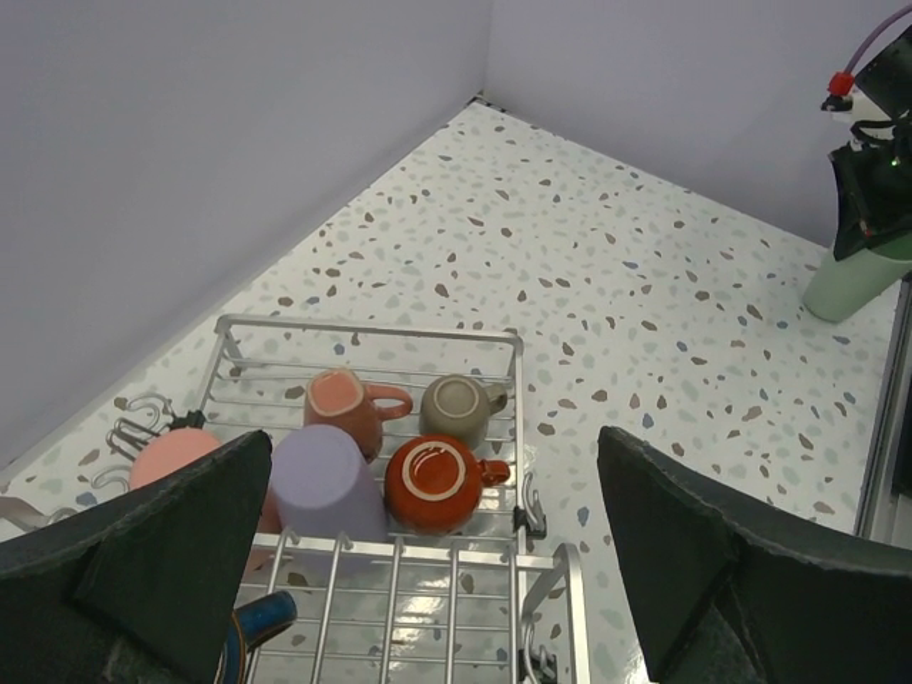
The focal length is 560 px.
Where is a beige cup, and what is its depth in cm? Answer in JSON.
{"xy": [458, 406], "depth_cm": 48.4}
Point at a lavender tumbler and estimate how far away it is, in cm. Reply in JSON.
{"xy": [324, 488], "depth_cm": 35.6}
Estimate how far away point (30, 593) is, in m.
0.07
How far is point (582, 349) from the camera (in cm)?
65.5
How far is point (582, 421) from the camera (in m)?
0.60
